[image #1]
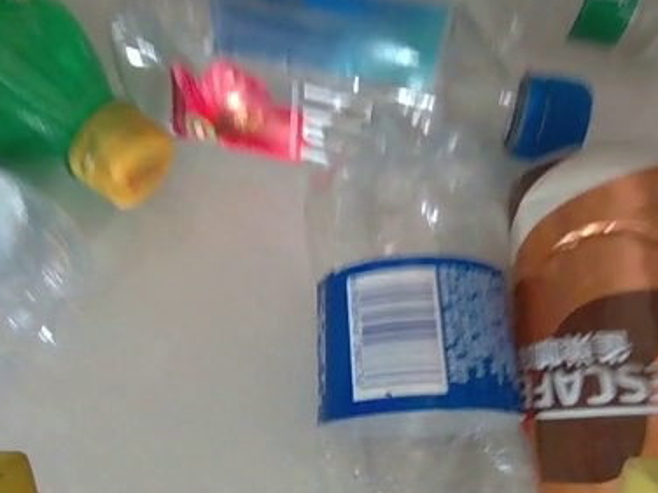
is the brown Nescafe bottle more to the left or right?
right

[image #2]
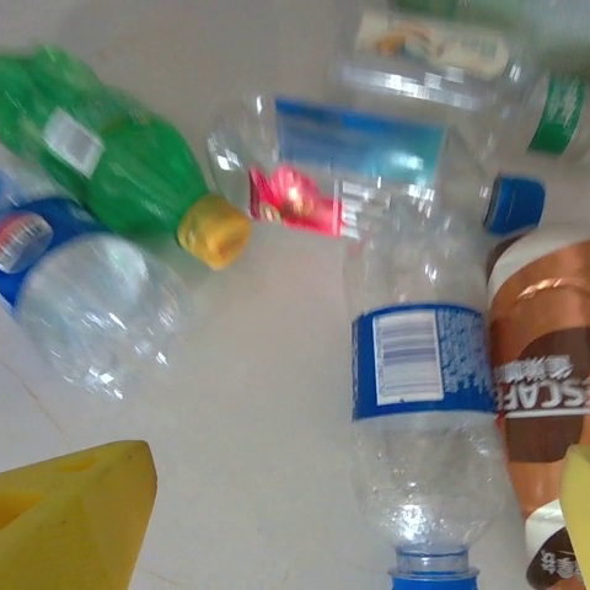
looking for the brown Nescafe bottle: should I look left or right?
right

